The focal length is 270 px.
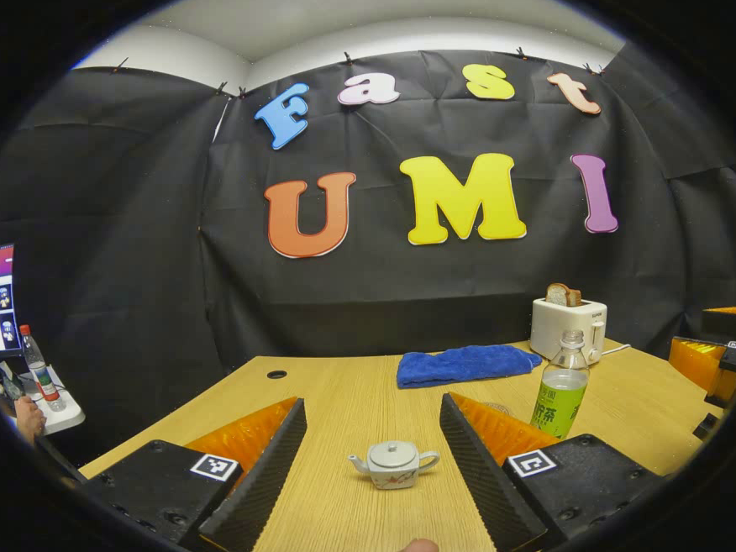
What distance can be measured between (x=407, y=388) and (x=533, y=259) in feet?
1.663

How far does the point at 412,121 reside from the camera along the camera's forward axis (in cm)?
74.0

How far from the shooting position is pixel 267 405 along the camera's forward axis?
0.451 metres

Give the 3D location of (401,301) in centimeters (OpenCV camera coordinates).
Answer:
(8.9, 7.6, 71.2)

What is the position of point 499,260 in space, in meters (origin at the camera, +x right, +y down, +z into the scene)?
(0.354, -0.053, 0.664)

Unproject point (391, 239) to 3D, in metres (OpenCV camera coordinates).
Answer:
(0.064, -0.114, 0.736)

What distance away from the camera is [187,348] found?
714 mm

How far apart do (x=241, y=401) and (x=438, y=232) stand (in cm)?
67.5

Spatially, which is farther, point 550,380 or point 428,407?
point 428,407

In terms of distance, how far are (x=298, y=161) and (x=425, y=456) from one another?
95.3 cm

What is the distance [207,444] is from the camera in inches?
2.94

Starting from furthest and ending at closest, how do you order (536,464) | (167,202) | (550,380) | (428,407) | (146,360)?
(167,202)
(146,360)
(428,407)
(550,380)
(536,464)

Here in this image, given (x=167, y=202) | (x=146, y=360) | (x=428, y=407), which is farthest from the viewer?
(x=167, y=202)

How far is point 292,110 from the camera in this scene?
2.799 ft

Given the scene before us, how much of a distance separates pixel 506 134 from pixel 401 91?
41.8 centimetres

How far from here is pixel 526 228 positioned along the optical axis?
2.114 ft

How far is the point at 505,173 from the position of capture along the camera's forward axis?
2.159 feet

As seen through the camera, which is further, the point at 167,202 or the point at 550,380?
the point at 167,202

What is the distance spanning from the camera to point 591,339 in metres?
0.405

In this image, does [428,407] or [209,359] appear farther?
[209,359]

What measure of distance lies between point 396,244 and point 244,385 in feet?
1.875

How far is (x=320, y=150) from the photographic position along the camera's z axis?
82.1 centimetres

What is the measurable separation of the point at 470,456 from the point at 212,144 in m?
1.266
